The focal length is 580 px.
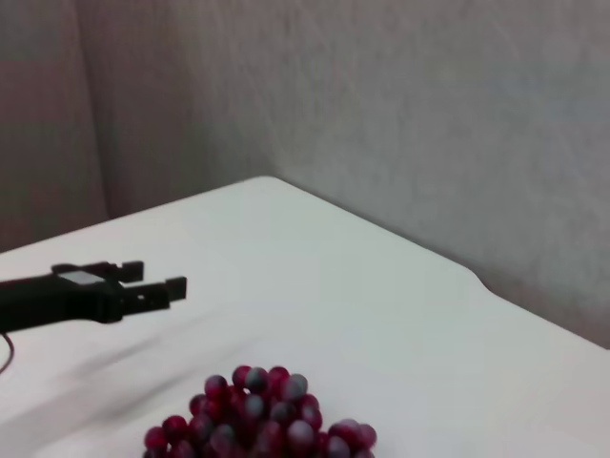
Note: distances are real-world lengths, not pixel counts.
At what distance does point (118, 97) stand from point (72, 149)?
0.992 feet

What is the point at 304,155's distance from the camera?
889mm

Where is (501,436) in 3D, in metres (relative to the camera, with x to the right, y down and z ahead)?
(0.153, 0.166, 0.469)

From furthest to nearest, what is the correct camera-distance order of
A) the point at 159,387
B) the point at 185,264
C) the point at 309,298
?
the point at 185,264
the point at 309,298
the point at 159,387

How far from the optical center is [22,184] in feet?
5.046

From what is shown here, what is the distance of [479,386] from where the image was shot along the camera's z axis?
51.9 centimetres

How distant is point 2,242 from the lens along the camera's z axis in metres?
1.569

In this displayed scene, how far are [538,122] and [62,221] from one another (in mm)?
1416

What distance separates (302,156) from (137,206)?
76.1cm

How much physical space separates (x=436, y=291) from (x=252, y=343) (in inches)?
8.73

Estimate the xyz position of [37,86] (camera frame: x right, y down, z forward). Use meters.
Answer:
(-0.687, -0.362, 1.465)

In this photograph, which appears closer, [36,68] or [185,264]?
[185,264]

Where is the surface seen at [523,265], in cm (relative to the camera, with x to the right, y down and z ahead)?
(23.6, 3.9, 64.6)

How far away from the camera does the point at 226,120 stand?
103.1 centimetres

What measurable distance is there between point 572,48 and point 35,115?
1.352 meters

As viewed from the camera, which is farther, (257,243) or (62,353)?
(257,243)

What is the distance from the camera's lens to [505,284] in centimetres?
67.6

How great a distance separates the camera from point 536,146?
587mm

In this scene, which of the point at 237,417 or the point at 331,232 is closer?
the point at 237,417

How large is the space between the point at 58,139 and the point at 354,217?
41.39 inches

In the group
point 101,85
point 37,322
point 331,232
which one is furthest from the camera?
point 101,85

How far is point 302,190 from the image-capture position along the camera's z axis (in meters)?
0.917

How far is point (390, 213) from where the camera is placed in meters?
0.784
